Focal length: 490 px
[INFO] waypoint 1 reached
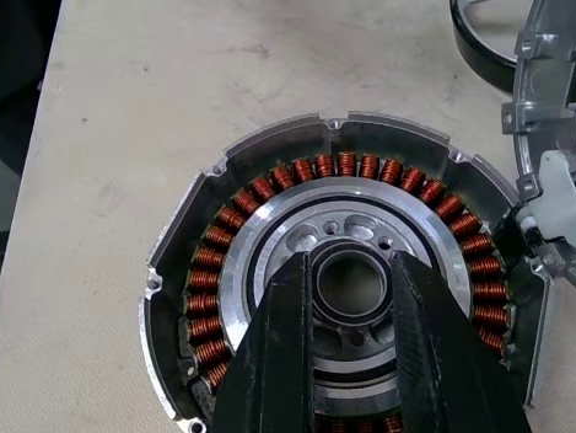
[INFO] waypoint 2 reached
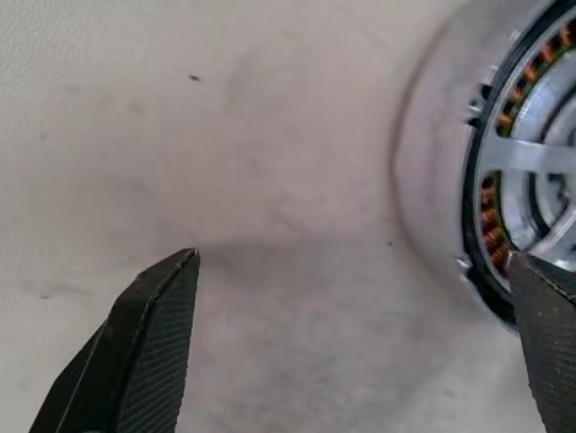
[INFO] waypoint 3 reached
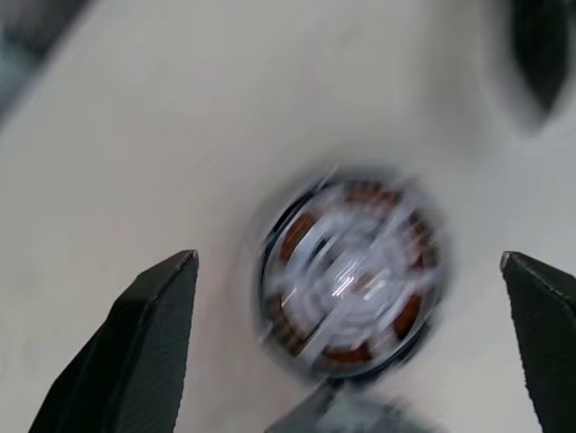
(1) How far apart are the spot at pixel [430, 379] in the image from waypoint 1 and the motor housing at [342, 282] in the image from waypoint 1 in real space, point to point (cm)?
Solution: 4.6cm.
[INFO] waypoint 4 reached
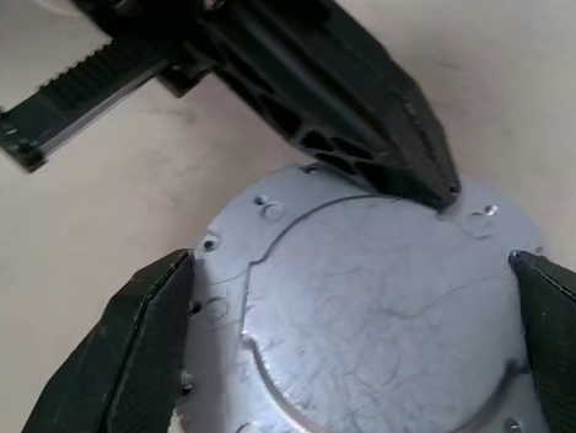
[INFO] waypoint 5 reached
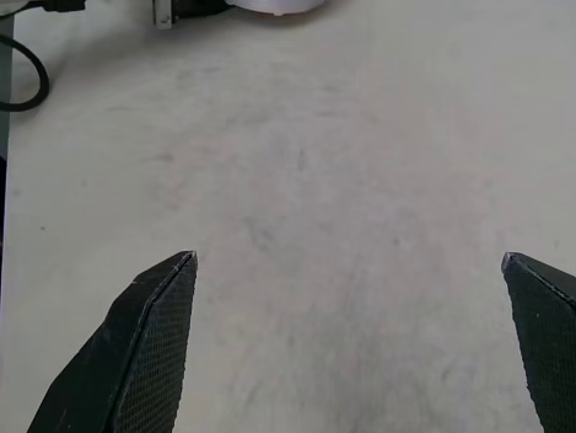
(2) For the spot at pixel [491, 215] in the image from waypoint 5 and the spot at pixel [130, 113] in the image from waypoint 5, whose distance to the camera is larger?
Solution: The spot at pixel [130, 113] in the image from waypoint 5.
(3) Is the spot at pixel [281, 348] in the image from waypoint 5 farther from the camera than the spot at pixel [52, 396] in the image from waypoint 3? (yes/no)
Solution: Yes.
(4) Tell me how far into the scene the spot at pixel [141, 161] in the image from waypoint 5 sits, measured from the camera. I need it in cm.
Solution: 27.0cm.
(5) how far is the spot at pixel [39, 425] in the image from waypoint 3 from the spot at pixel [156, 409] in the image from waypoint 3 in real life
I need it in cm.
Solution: 1.8cm.
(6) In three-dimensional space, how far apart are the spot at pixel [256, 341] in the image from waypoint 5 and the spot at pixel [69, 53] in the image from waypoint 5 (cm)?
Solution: 25.9cm.
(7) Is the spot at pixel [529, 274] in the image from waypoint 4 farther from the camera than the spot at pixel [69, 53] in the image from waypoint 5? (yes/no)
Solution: No.
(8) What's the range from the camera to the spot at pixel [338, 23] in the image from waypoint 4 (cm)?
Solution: 10.8cm.
